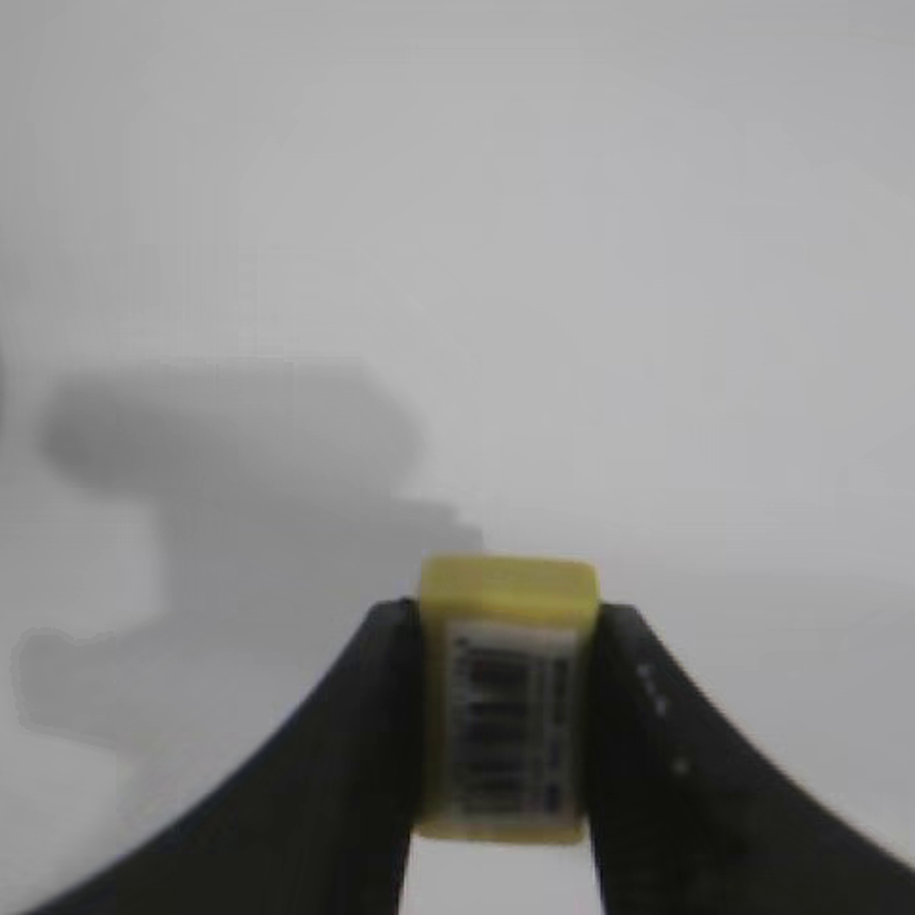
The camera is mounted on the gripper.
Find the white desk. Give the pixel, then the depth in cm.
column 732, row 288, 20 cm
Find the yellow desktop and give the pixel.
This photo doesn't show any yellow desktop.
